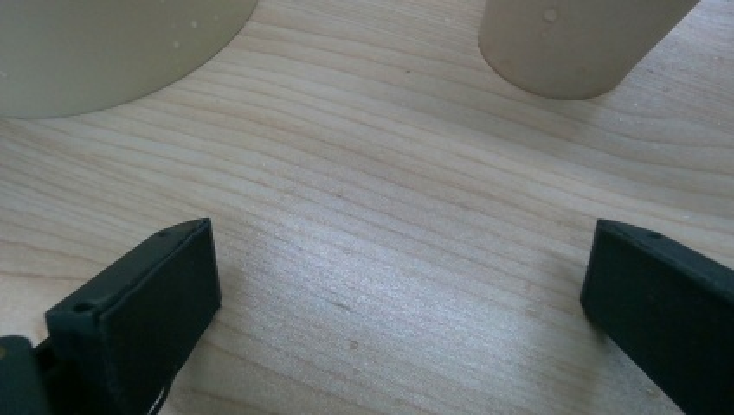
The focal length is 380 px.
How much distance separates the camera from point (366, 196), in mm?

111 millimetres

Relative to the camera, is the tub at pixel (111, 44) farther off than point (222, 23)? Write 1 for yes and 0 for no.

0

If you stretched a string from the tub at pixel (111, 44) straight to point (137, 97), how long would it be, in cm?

2.0 centimetres

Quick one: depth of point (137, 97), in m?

0.127 metres

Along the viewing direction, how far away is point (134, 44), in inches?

4.5 inches

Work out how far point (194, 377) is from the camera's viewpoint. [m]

0.090 metres

